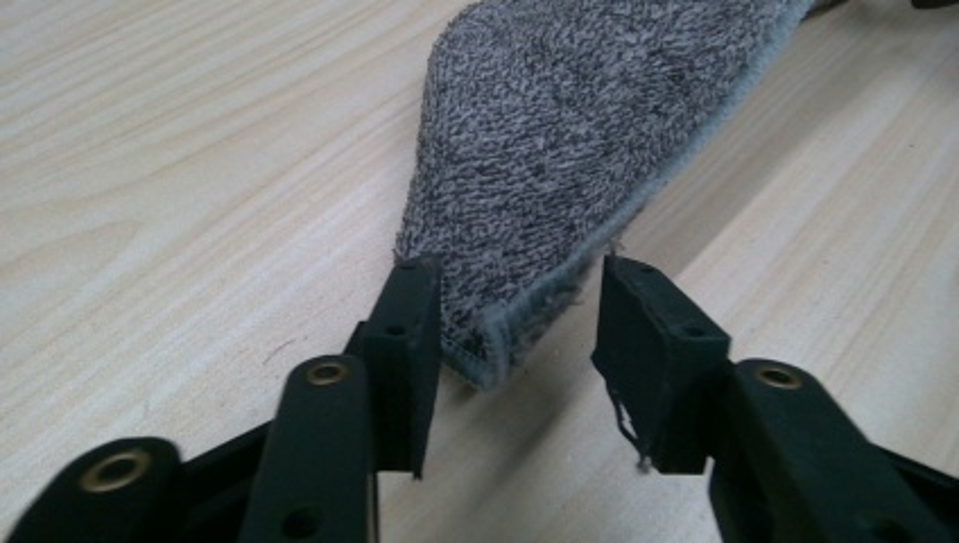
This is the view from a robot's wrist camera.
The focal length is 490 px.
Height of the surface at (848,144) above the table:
0.0 centimeters
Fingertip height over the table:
1.9 centimeters
